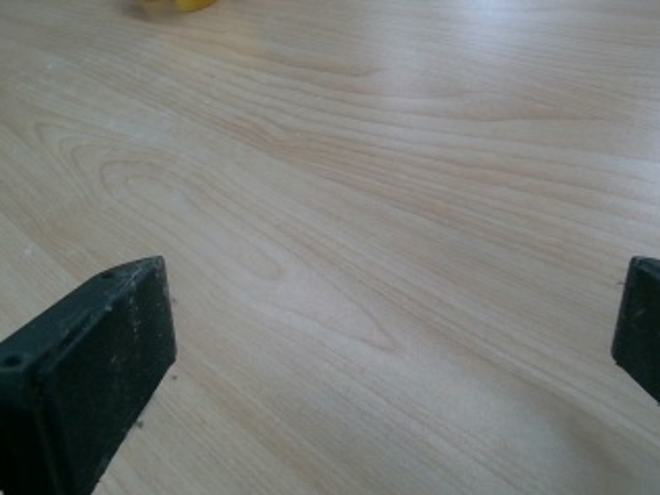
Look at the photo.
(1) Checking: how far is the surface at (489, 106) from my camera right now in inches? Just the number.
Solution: 7.8
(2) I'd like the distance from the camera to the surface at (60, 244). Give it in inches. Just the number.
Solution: 7.5
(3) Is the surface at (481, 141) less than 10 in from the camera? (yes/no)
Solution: yes
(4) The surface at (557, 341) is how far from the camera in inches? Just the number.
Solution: 4.7
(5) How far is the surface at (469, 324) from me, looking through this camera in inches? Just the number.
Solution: 5.1
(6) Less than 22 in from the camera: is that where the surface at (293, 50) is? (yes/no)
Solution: yes
